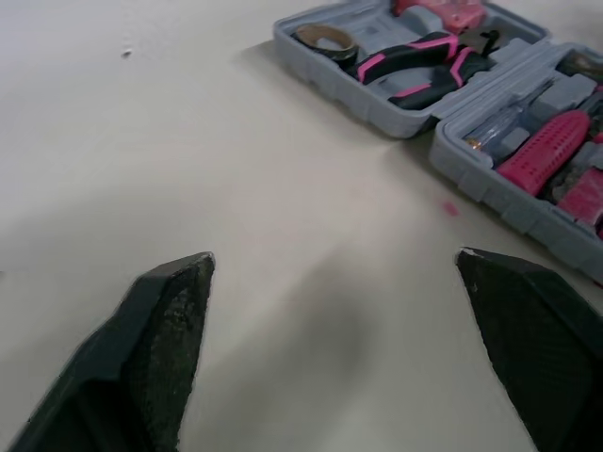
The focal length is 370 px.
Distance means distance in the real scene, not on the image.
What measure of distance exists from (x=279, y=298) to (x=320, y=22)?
193 mm

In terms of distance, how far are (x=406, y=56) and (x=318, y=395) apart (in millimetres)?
196

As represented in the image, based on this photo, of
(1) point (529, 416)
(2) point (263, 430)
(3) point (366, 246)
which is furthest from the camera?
(3) point (366, 246)

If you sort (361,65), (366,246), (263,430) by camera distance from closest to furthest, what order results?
(263,430)
(366,246)
(361,65)

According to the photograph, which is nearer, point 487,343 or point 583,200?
point 487,343

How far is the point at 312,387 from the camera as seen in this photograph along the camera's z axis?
0.114 metres

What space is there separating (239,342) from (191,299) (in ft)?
0.138

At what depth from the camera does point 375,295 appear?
136 millimetres

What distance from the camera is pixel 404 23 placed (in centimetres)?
27.0

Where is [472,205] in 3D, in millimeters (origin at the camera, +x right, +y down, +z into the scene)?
(78, -10, 173)

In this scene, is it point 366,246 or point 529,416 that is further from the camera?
point 366,246

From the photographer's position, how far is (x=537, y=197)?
17.1cm

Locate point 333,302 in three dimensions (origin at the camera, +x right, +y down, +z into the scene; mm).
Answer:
(10, 27, 132)

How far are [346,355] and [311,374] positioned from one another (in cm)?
1.3

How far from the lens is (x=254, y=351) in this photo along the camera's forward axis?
11.7 centimetres

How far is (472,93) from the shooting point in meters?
0.202

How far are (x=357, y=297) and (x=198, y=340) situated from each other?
0.067 meters

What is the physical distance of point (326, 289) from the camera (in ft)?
0.443

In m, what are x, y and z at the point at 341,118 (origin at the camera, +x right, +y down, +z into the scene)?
(0.020, -0.058, 0.198)

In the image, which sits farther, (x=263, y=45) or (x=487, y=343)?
(x=263, y=45)

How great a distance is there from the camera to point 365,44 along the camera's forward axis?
244mm

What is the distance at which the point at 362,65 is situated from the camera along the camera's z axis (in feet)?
0.690

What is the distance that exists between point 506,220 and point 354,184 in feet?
0.229
